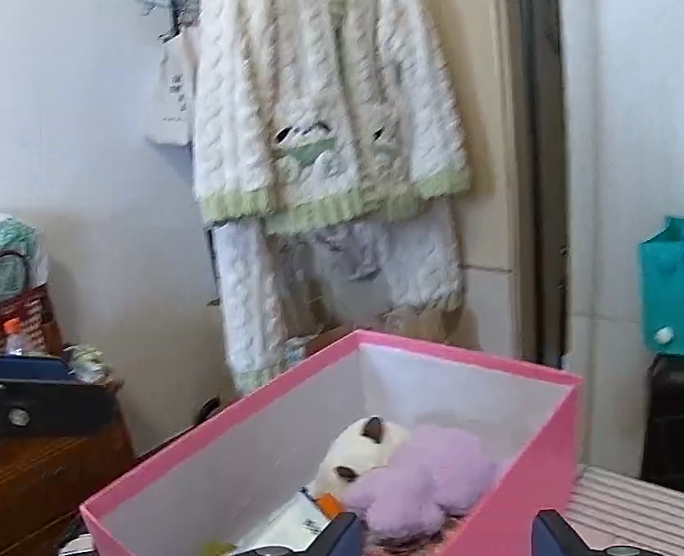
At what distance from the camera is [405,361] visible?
0.50 metres

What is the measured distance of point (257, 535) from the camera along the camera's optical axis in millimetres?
442

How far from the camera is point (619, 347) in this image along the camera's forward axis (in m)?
1.14

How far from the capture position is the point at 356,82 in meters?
1.15

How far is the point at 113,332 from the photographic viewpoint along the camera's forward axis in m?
1.55

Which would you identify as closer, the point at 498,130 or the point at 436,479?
the point at 436,479

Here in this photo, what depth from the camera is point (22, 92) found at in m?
1.29

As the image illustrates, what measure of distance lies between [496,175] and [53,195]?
105.0 centimetres

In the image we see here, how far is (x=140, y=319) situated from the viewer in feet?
5.25

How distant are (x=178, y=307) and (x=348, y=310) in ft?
1.57

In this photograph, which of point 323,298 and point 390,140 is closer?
point 390,140

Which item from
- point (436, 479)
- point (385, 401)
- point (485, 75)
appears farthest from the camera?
point (485, 75)

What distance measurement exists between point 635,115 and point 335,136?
543mm

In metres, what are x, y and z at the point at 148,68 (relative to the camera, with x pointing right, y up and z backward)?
(-0.520, 0.563, -1.507)

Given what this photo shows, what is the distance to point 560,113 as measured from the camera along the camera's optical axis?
1.23 meters

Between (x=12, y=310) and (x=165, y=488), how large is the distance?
1.05m

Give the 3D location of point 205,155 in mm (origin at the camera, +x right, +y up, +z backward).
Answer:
(-235, 213, -1019)

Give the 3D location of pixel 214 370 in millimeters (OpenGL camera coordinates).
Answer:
(-378, -262, -1776)

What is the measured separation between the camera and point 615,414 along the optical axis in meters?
1.18

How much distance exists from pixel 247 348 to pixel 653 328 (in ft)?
2.41

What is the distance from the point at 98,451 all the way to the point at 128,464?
0.264 ft

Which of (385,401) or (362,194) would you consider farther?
(362,194)

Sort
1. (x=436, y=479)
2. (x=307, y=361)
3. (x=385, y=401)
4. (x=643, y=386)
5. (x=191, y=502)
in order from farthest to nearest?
(x=643, y=386)
(x=385, y=401)
(x=307, y=361)
(x=191, y=502)
(x=436, y=479)
